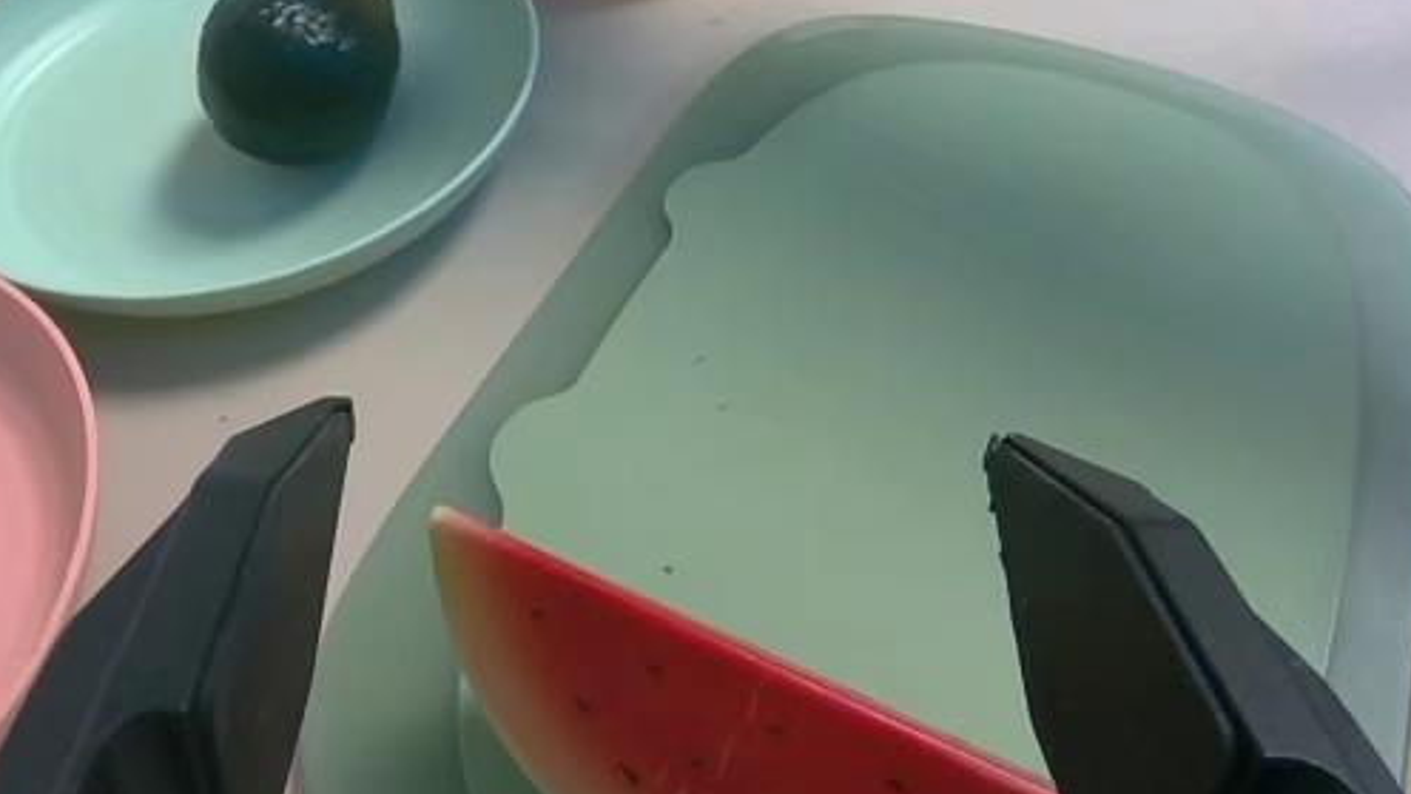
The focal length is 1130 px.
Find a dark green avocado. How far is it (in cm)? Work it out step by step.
Pixel: (302, 38)
Edges: (200, 59), (399, 59)
Size in pixels = 399 - 200 = 199 px
Physical size ≈ 5.5 cm
Distance from the camera = focal length * physical size / size in pixels = 1130 * 5.5 / 199 = 31.2 cm
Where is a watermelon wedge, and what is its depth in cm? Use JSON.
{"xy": [743, 784], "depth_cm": 16.9}
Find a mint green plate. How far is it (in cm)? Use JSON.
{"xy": [61, 152], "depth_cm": 34.0}
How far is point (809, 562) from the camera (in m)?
0.243
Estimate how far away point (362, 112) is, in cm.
32.0
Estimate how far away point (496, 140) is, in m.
0.307
